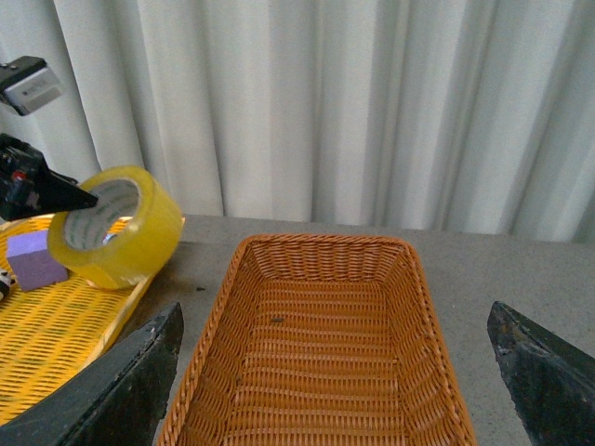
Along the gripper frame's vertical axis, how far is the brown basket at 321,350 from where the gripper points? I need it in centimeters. down by 26.5
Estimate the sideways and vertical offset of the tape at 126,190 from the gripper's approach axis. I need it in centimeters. left by 22.1 and down by 12.0
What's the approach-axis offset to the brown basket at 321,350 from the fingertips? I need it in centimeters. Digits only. 22.1
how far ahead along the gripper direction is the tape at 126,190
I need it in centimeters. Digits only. 34.1
